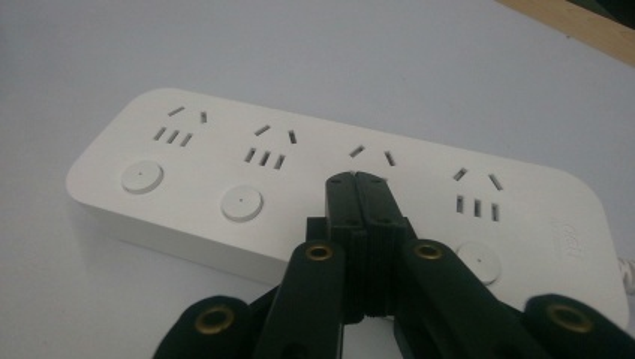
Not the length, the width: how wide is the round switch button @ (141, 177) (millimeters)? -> 15 millimeters
